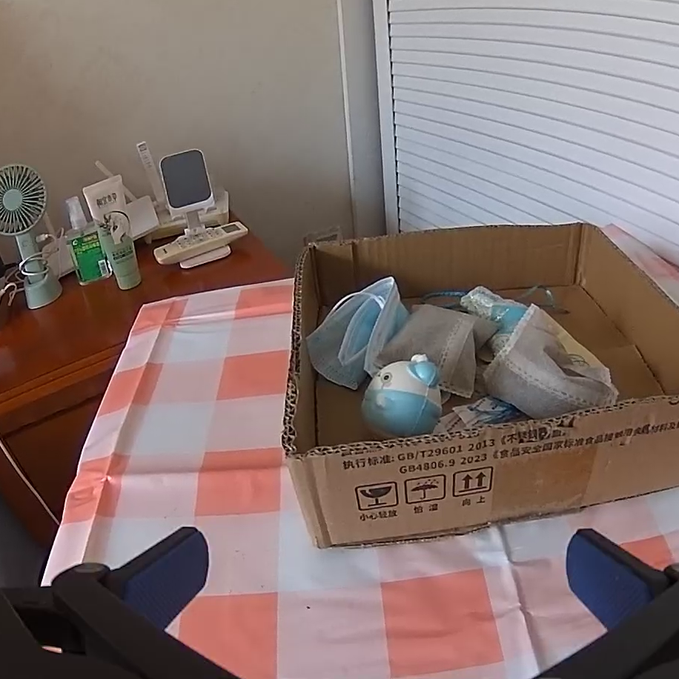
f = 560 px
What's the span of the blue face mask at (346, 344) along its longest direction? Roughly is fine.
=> 76 millimeters
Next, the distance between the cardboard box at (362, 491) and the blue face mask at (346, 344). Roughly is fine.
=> 123 millimeters
